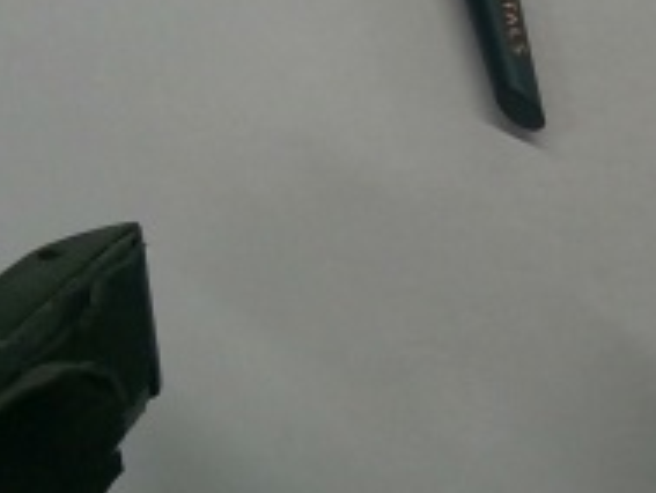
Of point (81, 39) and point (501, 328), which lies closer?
point (501, 328)

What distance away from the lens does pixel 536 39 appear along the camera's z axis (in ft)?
0.53

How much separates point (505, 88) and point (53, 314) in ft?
0.35

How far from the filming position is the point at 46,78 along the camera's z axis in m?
0.20

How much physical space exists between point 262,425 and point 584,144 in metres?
0.09

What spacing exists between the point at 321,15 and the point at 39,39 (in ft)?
0.24

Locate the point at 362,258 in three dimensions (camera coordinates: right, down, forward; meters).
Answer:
(0.008, 0.002, 0.157)

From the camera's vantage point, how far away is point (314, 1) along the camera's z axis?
183mm

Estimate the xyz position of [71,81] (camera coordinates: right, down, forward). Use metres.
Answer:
(-0.061, -0.040, 0.194)

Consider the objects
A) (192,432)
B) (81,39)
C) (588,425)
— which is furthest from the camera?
(81,39)

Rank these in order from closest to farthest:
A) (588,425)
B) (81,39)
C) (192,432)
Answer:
(588,425), (192,432), (81,39)

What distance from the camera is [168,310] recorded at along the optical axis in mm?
166

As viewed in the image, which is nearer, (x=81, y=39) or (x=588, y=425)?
(x=588, y=425)

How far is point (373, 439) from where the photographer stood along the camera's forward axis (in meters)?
0.14

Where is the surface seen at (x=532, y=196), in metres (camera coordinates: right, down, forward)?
(0.042, -0.010, 0.151)

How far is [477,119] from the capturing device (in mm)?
160

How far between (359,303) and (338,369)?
14mm

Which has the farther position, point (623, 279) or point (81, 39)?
point (81, 39)

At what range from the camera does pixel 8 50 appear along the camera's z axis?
0.667 ft

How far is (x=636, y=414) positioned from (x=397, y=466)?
0.149 ft

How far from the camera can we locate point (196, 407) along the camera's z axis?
15.7 centimetres

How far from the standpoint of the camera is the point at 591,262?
143mm

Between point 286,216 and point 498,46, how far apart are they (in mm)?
58
